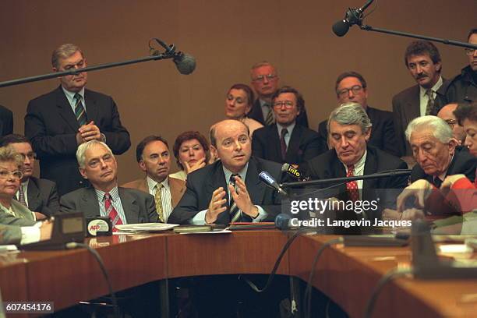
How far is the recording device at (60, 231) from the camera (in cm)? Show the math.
Edge pixels: (19, 246), (84, 239)
Real span ≈ 23.7 cm
Apparent span = √((84 − 19)² + (246 − 239)²) = 65 px
Focal length ≈ 1400 px
Depth = focal length × real span ÷ apparent span = 1400 × 23.7 ÷ 65 = 510.5 cm
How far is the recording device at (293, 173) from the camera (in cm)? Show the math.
Edge pixels: (282, 164), (308, 179)
Real span ≈ 13.3 cm
Apparent span = √((308 − 282)² + (179 − 164)²) = 30 px
Depth = focal length × real span ÷ apparent span = 1400 × 13.3 ÷ 30 = 620.7 cm
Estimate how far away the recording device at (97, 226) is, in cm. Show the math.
Edge pixels: (86, 226), (112, 226)
Real span ≈ 11.5 cm
Apparent span = 112 − 86 = 26 px
Depth = focal length × real span ÷ apparent span = 1400 × 11.5 ÷ 26 = 619.2 cm
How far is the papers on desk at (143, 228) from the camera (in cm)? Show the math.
Edge pixels: (115, 228), (178, 226)
Real span ≈ 30.0 cm
Apparent span = √((178 − 115)² + (228 − 226)²) = 63 px
Depth = focal length × real span ÷ apparent span = 1400 × 30.0 ÷ 63 = 666.7 cm
